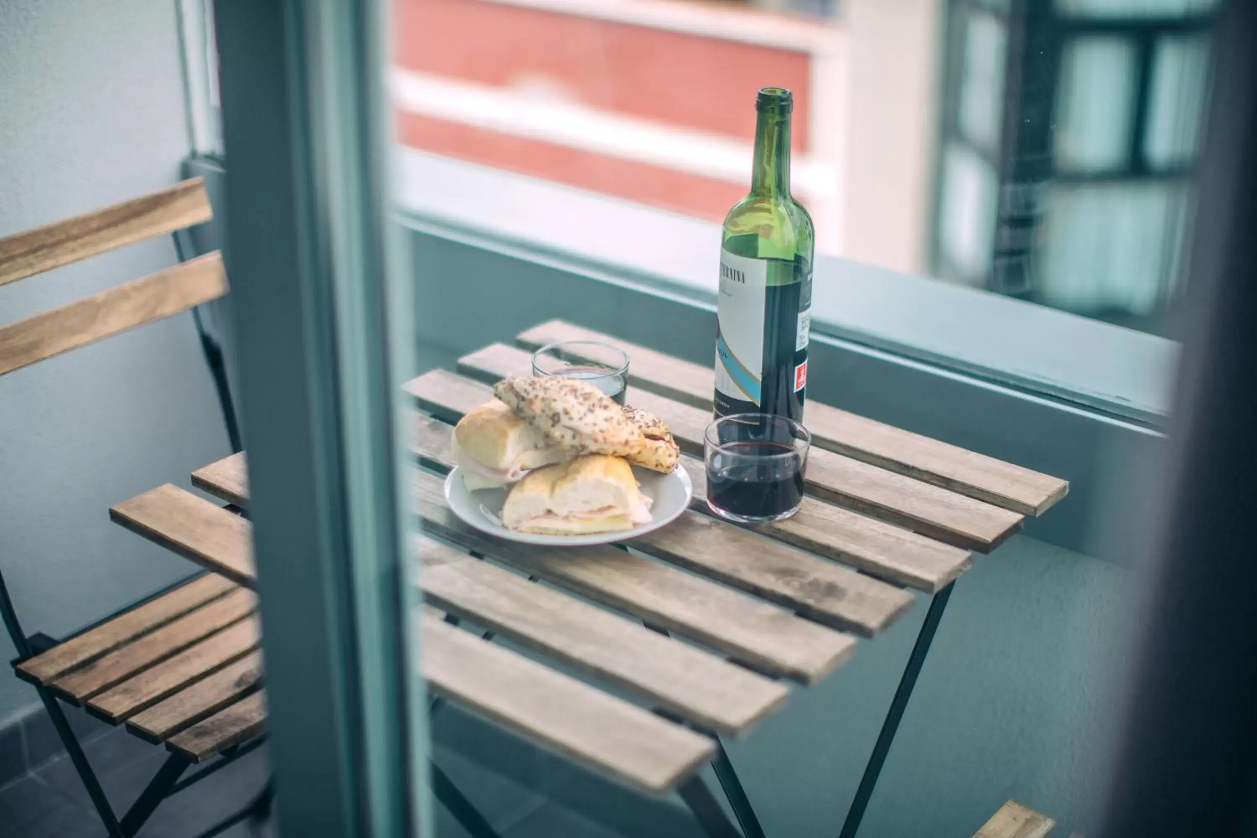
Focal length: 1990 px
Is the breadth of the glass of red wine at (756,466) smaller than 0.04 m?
Nope.

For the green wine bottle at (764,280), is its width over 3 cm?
Yep.

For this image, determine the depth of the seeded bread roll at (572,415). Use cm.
143.8 cm.

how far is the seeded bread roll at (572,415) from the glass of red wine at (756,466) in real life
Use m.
0.138 m.

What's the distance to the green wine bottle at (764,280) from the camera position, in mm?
1470 mm.

